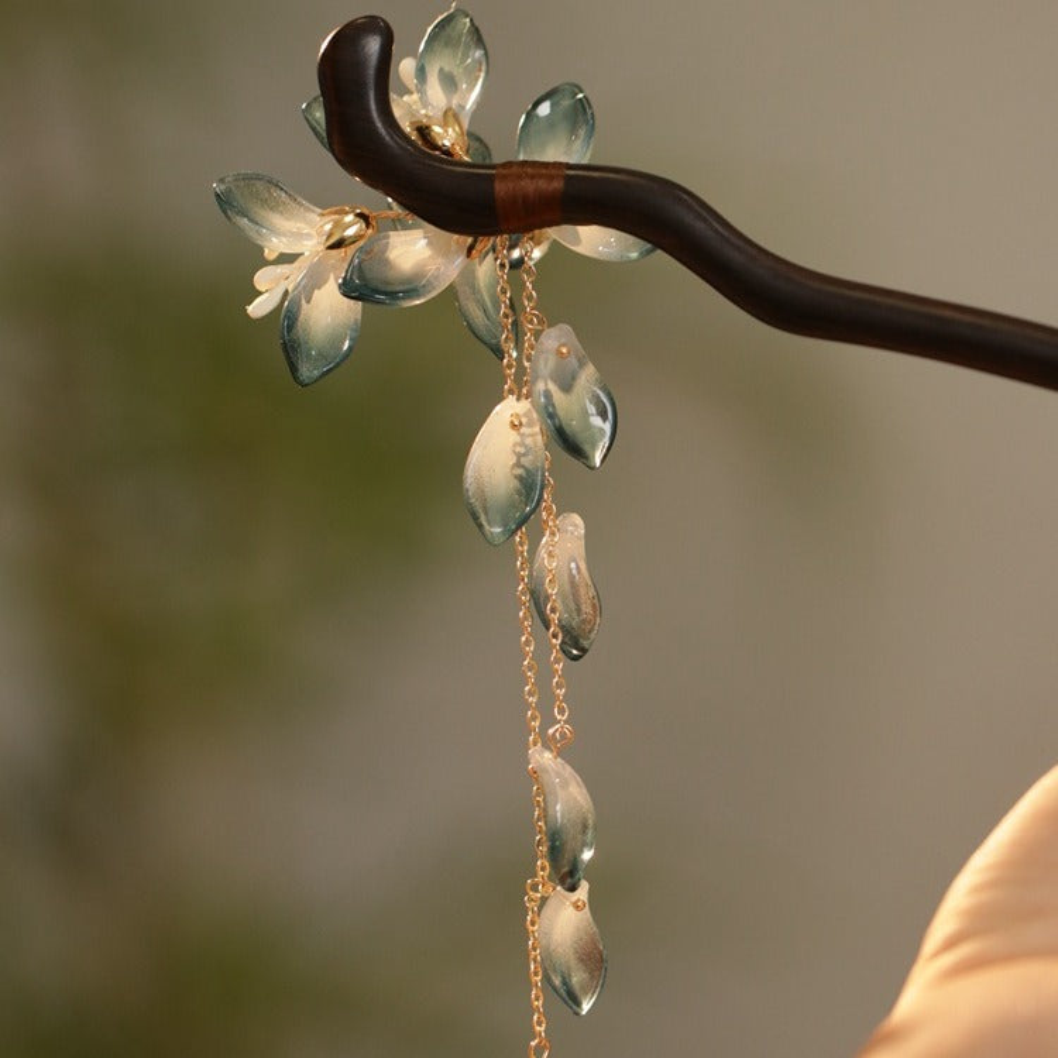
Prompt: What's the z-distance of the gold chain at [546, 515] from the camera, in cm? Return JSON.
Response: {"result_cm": 30.4}

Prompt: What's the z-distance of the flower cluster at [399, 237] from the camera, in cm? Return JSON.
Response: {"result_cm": 27.7}

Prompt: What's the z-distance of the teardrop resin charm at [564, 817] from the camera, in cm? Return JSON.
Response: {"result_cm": 29.5}

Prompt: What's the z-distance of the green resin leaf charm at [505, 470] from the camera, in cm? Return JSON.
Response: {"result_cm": 28.7}

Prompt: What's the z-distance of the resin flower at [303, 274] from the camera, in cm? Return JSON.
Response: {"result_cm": 29.3}

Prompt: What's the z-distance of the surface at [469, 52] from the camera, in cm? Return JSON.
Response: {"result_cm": 28.9}

